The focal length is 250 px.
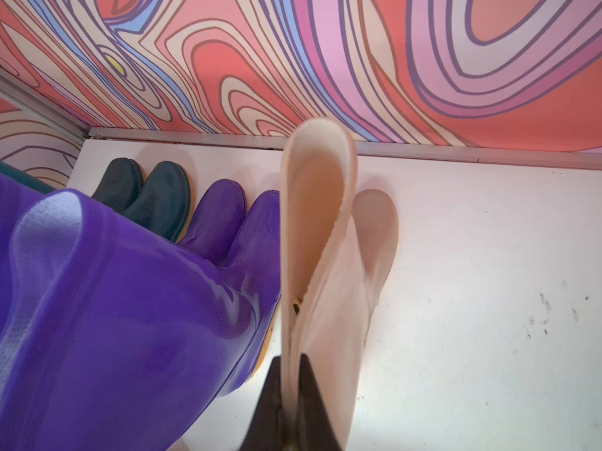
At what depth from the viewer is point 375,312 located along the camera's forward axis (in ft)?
1.064

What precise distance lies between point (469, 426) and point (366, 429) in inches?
4.26

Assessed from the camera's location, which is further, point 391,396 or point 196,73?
point 196,73

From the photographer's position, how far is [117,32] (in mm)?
321

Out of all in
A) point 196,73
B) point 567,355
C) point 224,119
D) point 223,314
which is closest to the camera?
point 223,314

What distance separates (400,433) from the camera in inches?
11.30

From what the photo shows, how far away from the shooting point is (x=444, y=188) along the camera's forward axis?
0.345 metres

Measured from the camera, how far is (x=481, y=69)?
0.272 metres

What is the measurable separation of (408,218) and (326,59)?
21.3 centimetres

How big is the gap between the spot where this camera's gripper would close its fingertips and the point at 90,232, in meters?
0.107

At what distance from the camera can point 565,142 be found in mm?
331

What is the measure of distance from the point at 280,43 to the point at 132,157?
1.243ft

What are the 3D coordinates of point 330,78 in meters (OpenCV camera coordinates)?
(0.036, -0.174, 0.321)

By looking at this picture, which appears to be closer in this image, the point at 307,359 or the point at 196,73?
the point at 307,359

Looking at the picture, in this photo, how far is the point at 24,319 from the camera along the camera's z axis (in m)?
0.104

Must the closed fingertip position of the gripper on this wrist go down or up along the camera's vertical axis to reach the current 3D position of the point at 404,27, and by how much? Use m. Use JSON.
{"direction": "up", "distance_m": 0.231}

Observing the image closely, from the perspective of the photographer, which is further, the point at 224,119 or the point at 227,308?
the point at 224,119

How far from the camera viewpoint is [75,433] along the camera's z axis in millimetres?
118

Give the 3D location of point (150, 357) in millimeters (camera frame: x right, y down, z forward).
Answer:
(-93, 76, 152)

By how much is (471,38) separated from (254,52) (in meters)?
0.230

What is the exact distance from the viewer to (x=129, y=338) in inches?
5.39

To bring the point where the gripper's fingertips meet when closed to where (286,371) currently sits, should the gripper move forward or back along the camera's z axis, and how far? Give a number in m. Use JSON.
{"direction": "back", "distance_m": 0.019}

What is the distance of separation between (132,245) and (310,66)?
0.920 feet

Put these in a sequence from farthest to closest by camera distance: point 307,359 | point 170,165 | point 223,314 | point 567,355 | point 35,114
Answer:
point 35,114 > point 170,165 > point 567,355 > point 223,314 > point 307,359

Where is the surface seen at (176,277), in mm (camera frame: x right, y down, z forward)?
(-82, 32, 164)

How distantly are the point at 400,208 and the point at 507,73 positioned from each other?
0.552ft

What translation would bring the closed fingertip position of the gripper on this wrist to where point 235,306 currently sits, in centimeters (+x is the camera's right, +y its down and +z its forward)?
(-5.9, 1.9, 13.7)
